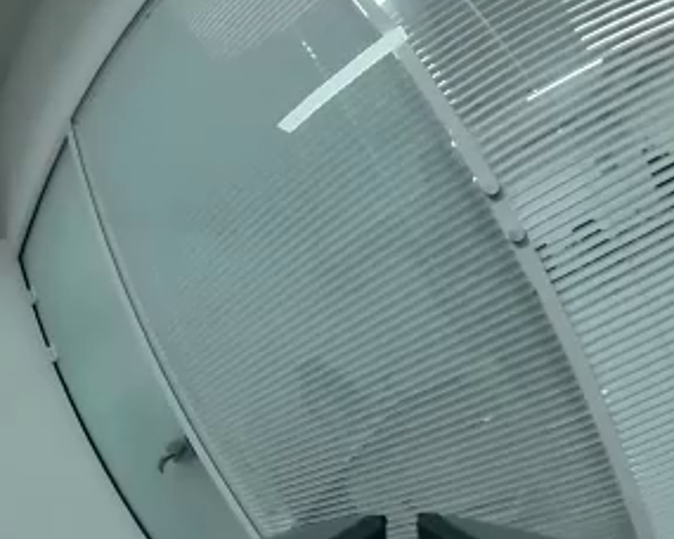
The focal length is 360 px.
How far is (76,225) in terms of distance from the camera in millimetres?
1587

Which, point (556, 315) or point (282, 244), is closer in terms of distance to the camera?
point (556, 315)

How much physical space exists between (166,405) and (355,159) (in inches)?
46.79

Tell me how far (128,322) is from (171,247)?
413 mm

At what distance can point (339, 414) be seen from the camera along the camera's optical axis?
930mm

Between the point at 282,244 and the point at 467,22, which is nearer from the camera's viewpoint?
the point at 467,22

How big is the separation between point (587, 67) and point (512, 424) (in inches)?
32.51

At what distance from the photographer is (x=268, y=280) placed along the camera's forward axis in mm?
1015

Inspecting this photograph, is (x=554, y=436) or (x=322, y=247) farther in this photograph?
(x=322, y=247)

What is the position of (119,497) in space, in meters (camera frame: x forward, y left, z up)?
(1.678, 1.316, -1.230)

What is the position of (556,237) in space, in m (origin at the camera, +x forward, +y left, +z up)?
(0.667, -0.452, 0.083)

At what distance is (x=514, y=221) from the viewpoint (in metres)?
0.70

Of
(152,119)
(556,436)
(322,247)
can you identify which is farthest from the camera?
(152,119)

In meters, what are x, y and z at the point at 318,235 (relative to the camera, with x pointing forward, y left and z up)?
(0.936, 0.049, 0.088)

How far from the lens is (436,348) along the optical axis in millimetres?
800

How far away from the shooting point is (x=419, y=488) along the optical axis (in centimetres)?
82.6

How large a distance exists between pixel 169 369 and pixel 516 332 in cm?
118.7

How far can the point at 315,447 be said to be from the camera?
97.6cm

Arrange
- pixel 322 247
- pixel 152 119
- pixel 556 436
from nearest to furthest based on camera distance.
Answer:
pixel 556 436 → pixel 322 247 → pixel 152 119

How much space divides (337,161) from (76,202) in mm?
1397

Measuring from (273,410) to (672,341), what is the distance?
42.24 inches

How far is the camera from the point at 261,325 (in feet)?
3.40

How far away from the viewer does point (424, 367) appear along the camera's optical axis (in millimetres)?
814
